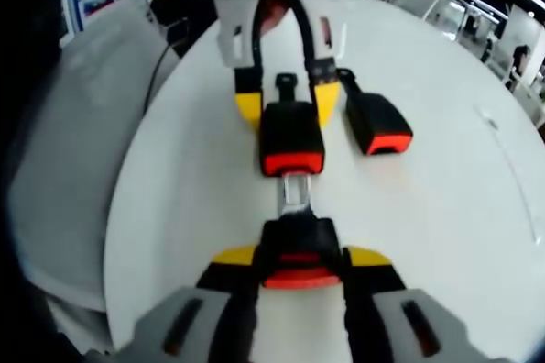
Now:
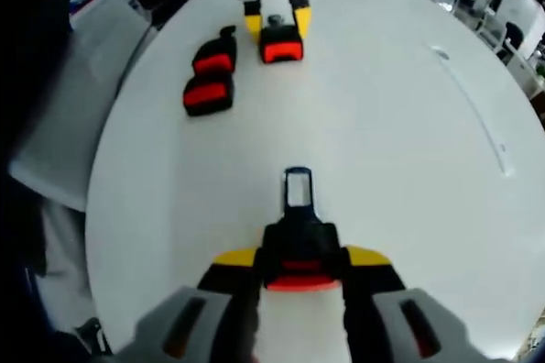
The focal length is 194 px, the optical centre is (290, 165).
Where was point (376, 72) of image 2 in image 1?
[457, 162]
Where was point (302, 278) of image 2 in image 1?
moved
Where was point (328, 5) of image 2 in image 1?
[383, 54]
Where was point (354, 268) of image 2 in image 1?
on the gripper
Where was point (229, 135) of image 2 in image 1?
hidden
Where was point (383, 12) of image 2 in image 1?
[431, 65]
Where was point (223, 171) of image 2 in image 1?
[334, 315]
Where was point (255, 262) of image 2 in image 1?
on the gripper
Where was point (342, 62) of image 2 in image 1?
[430, 150]
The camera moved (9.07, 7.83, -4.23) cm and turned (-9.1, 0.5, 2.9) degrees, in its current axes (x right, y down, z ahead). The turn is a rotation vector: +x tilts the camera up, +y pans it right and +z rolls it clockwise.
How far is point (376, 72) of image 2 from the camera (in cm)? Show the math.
Match in image 1: (457, 162)
Lens distortion: too large to triangulate
Estimated depth ≈ 21.2 cm
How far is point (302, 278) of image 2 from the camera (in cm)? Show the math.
Match in image 1: it moved, so can't triangulate
Estimated depth ≈ 9.9 cm
